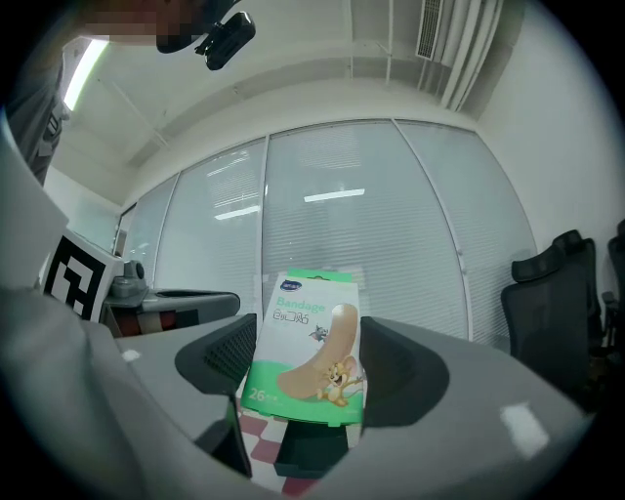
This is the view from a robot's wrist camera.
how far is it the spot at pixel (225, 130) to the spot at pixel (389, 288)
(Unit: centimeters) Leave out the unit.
200.8

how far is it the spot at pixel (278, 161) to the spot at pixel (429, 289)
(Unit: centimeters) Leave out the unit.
114.3

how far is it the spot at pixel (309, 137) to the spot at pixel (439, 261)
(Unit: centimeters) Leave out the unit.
114.3

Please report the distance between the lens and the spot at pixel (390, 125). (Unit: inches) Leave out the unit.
33.6

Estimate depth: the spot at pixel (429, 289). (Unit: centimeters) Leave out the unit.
55.2

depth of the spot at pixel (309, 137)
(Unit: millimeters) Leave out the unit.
934

